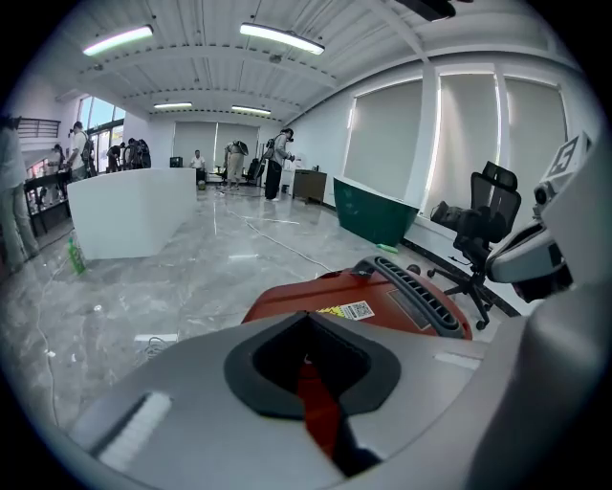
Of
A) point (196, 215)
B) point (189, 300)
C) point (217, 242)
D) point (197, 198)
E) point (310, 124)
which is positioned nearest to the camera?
point (189, 300)

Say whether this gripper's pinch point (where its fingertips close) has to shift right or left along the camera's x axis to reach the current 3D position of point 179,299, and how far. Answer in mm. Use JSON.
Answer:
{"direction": "left", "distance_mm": 584}

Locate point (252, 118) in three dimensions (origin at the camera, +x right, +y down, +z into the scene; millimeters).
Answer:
(-2060, -4884, 4438)

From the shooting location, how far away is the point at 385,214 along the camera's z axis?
4.532 ft

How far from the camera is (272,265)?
34.86 inches

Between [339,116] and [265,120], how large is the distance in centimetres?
376.4

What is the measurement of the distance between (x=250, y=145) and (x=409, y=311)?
690.0cm

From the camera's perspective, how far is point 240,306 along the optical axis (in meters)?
0.568

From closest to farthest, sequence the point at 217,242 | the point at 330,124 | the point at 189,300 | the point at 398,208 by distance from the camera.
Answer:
the point at 189,300 < the point at 217,242 < the point at 398,208 < the point at 330,124

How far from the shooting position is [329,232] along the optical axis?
1661 millimetres

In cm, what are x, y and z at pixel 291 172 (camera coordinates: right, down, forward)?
(-46.2, -226.7, 441.4)

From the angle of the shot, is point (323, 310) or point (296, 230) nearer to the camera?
point (323, 310)

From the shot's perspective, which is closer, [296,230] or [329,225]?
[296,230]

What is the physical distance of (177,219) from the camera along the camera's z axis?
108.9 cm

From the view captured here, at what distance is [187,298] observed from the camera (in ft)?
1.735

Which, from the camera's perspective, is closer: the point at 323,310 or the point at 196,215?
the point at 323,310

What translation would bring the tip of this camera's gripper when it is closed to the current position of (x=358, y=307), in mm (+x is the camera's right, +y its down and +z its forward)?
(46, 14, 25)

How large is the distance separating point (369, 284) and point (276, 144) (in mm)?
2968

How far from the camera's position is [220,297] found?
1.921ft

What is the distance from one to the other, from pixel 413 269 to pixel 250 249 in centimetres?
100.1

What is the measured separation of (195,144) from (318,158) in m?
4.884

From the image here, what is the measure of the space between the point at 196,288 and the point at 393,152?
286.8cm

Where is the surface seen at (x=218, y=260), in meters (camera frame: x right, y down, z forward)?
(-0.550, 0.118, 0.829)

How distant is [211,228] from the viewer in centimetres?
124.8

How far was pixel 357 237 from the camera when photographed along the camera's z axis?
65.32 inches

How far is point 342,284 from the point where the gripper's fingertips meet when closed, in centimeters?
6.5

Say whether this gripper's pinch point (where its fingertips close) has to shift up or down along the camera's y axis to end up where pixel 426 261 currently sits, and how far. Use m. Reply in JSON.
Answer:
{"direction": "down", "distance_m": 0.175}
